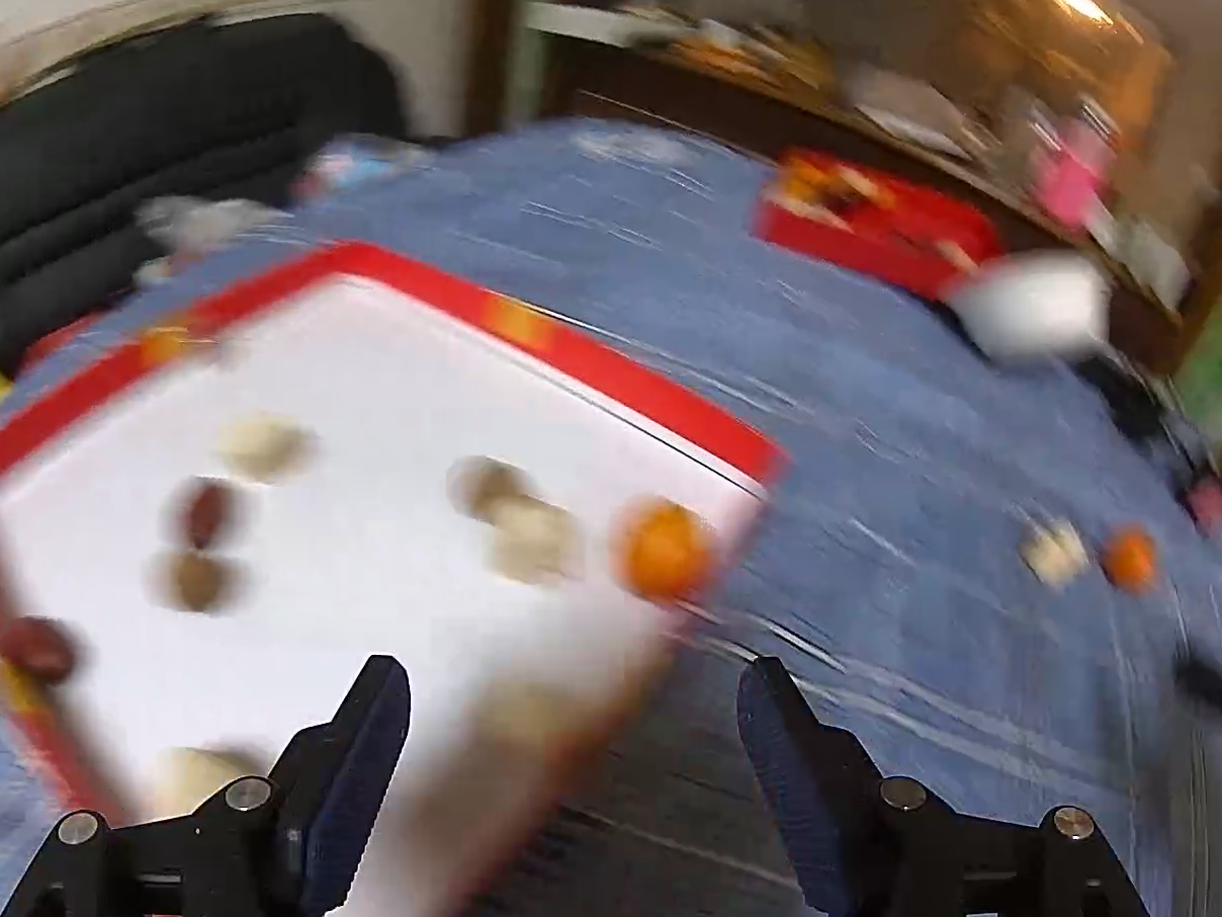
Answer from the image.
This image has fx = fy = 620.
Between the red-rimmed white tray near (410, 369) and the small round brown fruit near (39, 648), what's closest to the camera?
The small round brown fruit is closer.

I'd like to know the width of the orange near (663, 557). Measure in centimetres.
That'd be about 3.0 centimetres.

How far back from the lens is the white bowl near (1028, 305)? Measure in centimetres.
Estimated at 32.7 centimetres.

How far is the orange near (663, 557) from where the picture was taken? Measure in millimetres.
Looks like 196 millimetres.

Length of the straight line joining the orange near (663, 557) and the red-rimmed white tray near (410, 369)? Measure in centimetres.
approx 15.5 centimetres

